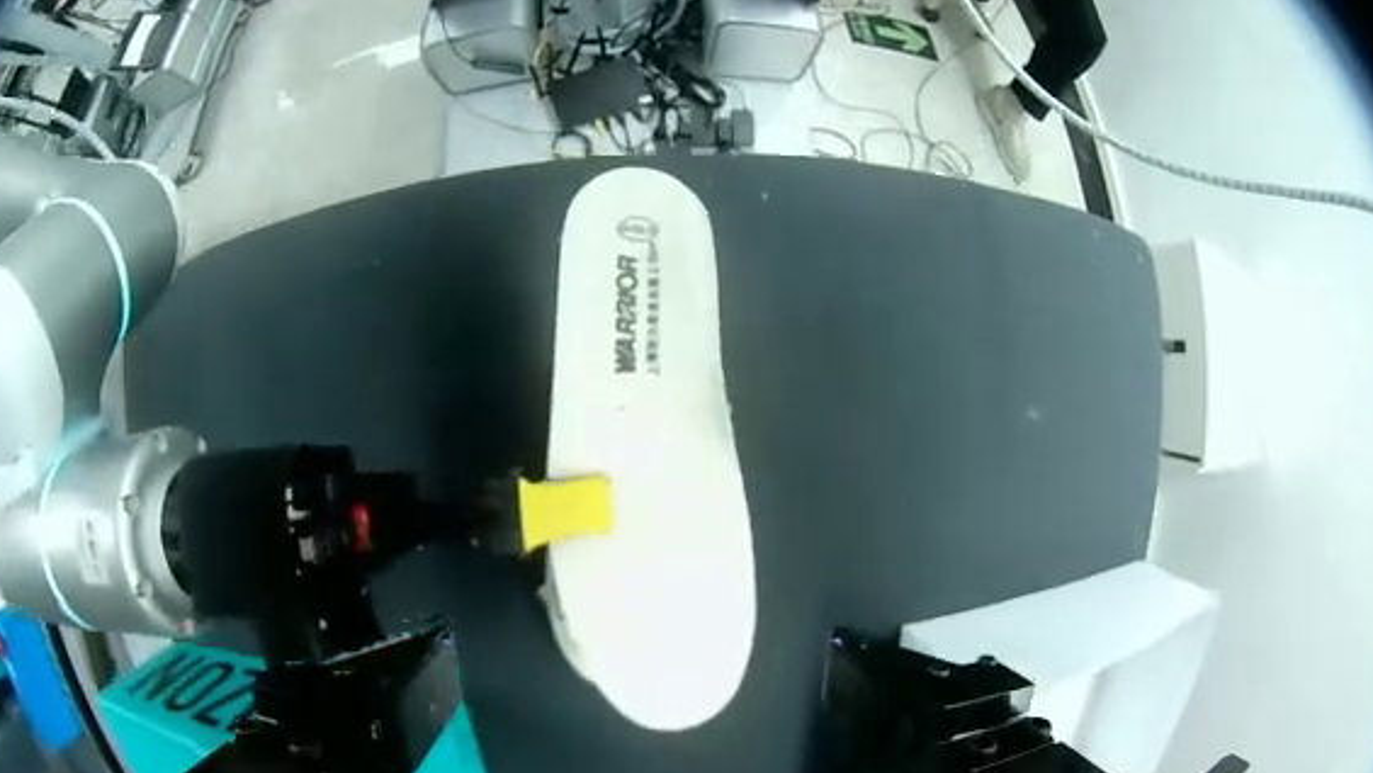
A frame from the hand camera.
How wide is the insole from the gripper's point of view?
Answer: 7.4cm
